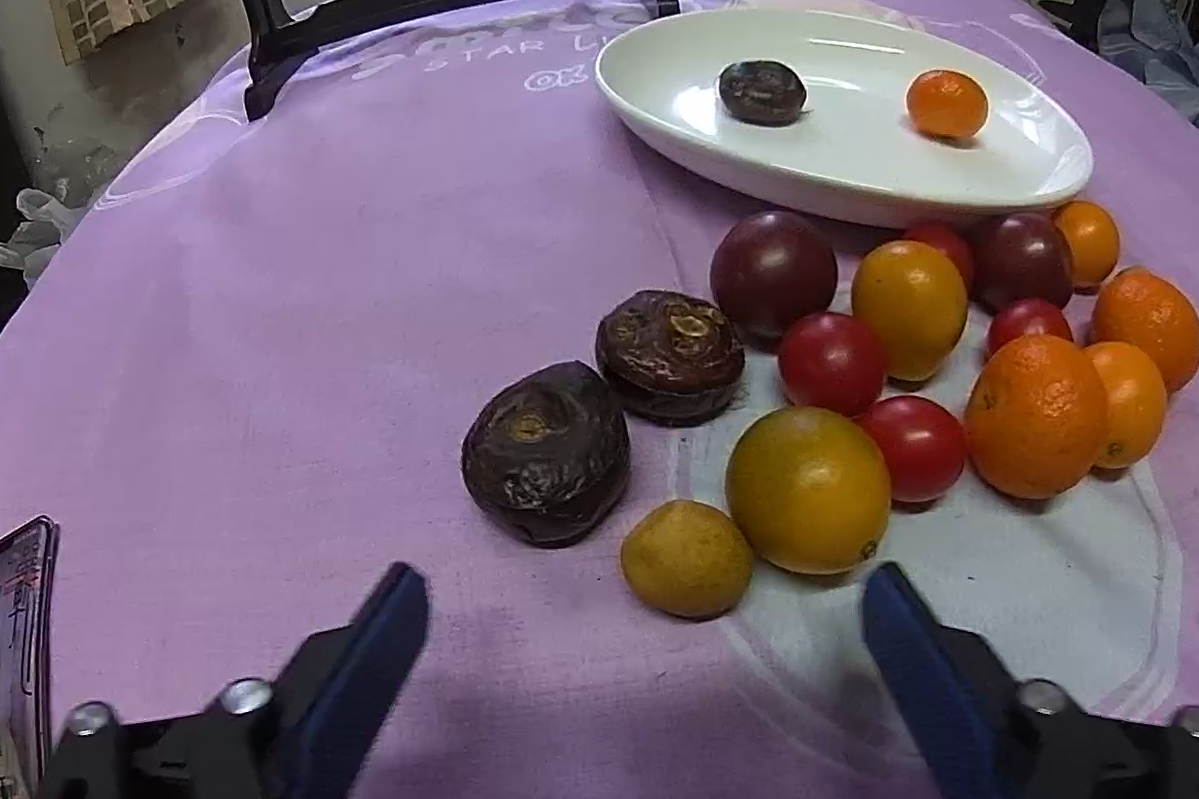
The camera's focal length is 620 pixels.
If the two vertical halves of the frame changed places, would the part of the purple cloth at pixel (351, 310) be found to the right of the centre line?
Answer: yes
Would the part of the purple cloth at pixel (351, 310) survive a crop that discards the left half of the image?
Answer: no
